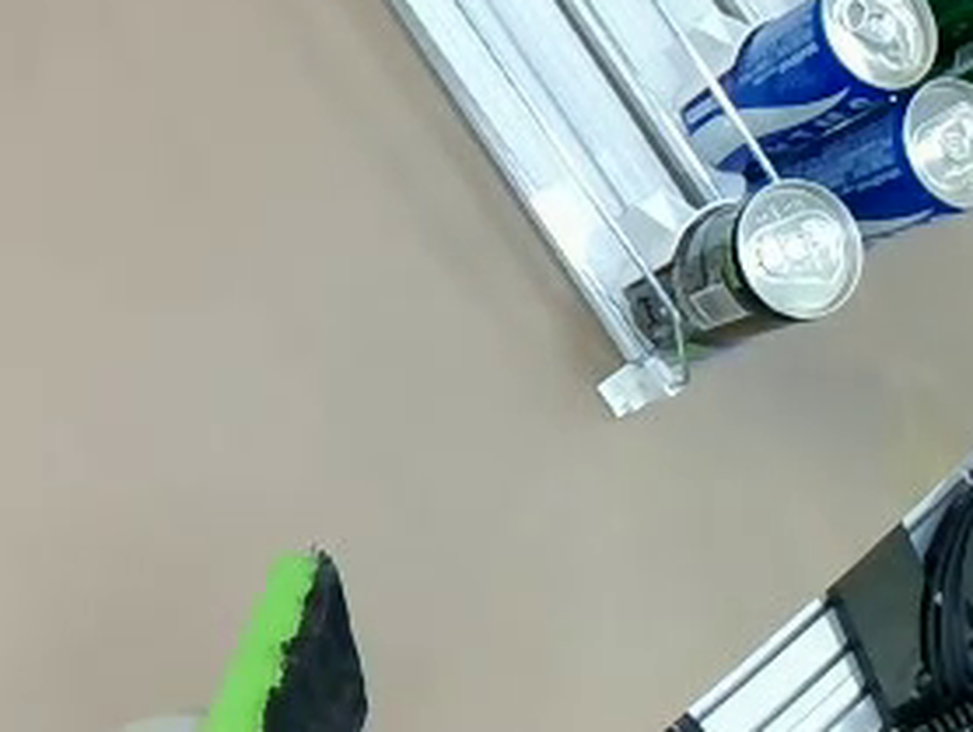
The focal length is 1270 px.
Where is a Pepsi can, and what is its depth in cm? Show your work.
Position in the image: (817, 68)
Opposite edges: (776, 19), (840, 123)
Span in the image = √((840 - 776)² + (123 - 19)²) = 122 px
Real span ≈ 5.0 cm
Distance from the camera = focal length × real span / span in the image = 1270 × 5.0 / 122 = 52.0 cm
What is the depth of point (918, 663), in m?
0.731
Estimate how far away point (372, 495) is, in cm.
51.0
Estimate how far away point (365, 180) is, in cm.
53.8
